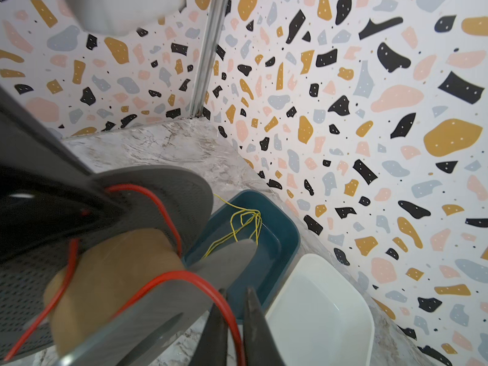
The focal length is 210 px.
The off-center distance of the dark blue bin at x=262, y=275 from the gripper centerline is 5.8 cm to the right.
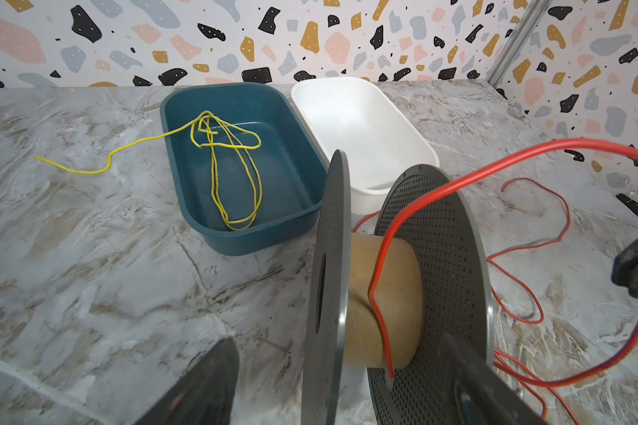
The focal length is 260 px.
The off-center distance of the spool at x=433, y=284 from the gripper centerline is 5.7 cm to the right.
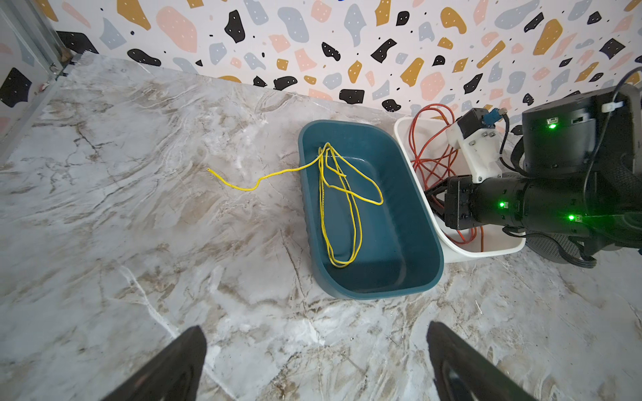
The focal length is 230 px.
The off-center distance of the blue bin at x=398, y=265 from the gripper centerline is 12.0 cm to the right.
